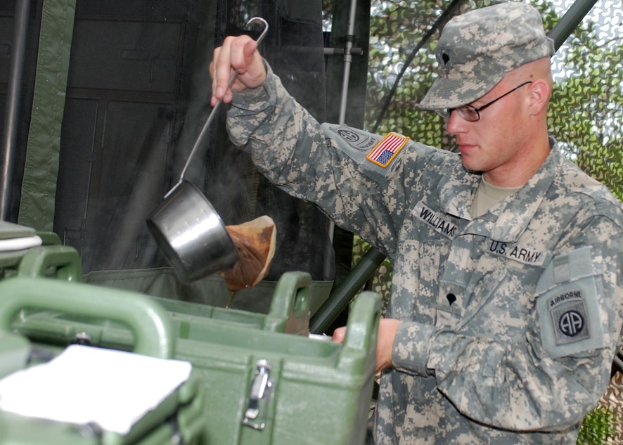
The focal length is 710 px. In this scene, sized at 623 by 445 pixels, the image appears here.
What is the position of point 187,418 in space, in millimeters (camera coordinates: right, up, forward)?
(-121, -191, 689)

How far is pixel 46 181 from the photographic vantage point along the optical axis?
1.69 m

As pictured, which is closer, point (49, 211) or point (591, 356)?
point (591, 356)

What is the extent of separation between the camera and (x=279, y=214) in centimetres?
277

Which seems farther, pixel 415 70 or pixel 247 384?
pixel 415 70

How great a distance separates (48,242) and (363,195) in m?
1.00

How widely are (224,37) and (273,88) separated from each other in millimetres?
704

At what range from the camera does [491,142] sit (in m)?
1.65

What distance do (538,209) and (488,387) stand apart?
46 cm

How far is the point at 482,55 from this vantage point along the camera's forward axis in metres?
1.66

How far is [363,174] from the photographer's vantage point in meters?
1.97

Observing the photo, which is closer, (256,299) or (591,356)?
(591,356)

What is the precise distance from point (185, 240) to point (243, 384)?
21.6 inches

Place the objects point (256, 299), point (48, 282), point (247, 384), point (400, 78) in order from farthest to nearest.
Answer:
point (400, 78) > point (256, 299) > point (247, 384) > point (48, 282)

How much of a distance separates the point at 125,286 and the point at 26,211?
0.53 metres

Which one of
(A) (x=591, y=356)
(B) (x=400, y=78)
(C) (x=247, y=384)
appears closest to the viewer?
(C) (x=247, y=384)

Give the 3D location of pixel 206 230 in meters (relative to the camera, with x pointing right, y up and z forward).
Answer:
(-0.20, -0.01, 1.35)

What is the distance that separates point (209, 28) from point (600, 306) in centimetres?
157

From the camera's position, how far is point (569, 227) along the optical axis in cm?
156

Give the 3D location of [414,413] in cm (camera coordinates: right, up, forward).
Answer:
(25, -46, 170)

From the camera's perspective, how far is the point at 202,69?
2.33 meters

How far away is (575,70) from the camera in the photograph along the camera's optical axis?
347cm

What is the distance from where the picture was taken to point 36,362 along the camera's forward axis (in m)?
0.67
